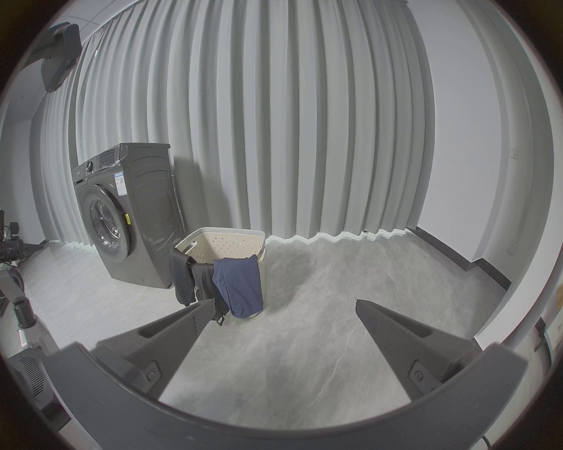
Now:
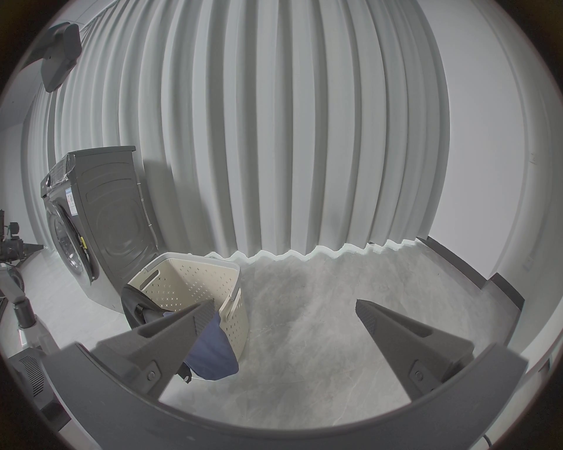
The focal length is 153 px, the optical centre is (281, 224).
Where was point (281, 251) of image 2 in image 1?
[288, 236]
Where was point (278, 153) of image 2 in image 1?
[287, 155]
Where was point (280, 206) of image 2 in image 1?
[288, 197]
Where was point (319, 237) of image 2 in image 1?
[320, 225]
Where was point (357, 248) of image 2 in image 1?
[353, 235]
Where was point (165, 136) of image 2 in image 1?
[193, 138]
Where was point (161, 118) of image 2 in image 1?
[189, 122]
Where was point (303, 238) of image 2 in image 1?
[307, 226]
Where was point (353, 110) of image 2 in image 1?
[347, 120]
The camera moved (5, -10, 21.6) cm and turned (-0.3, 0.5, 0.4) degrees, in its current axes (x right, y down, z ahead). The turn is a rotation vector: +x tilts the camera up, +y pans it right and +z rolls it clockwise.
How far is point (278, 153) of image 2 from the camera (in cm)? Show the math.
Match in image 1: (287, 155)
Lens distortion: small
Without the rotation = (287, 155) rotated by (0.3, -0.5, -0.4) degrees = (285, 154)
Disparity in x = 285 − 278 = 7 px, too small to triangulate
Depth ≈ 79.9 cm
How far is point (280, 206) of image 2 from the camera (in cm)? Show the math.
Match in image 1: (288, 197)
Lens distortion: small
Without the rotation = (288, 197) rotated by (0.3, -0.5, -0.4) degrees = (286, 196)
Disparity in y = 196 − 206 = -10 px
Pixels from centre = 196 − 224 = -28 px
Depth = (focal length × move down − pixels from centre × move ahead) ÷ disparity = (153 × (-10) − (-28) × 21.6) ÷ (-10) = (-1530 − (-604.8)) ÷ (-10) = -925.2 ÷ (-10) = 92.5 cm
